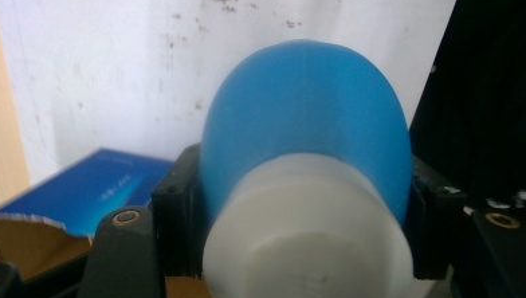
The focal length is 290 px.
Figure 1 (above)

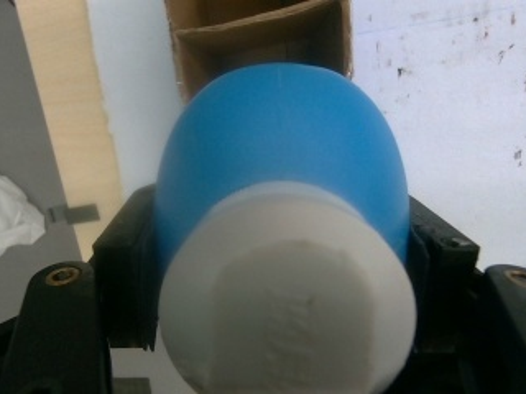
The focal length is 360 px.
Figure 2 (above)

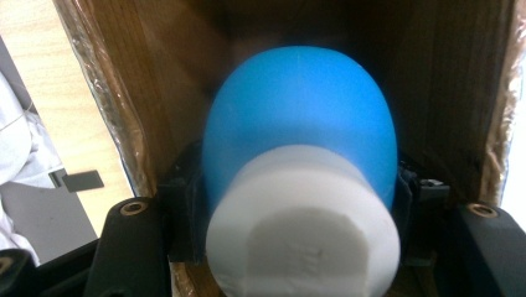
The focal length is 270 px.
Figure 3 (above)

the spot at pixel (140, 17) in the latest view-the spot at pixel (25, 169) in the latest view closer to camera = spot at pixel (140, 17) in the latest view
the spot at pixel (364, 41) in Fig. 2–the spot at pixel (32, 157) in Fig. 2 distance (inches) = 43.3
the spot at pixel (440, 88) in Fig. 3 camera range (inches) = 3.4
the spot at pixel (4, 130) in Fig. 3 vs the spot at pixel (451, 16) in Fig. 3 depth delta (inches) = 34.1
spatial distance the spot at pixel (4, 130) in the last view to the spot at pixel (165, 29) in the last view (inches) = 47.9
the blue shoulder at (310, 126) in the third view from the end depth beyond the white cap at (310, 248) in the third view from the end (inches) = 0.8
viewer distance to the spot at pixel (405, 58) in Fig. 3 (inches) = 4.4
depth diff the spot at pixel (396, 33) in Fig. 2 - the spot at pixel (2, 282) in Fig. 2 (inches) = -32.5
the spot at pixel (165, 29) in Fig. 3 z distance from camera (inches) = 4.1
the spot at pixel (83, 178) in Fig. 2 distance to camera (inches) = 16.2
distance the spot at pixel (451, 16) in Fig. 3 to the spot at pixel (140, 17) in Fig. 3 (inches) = 3.8
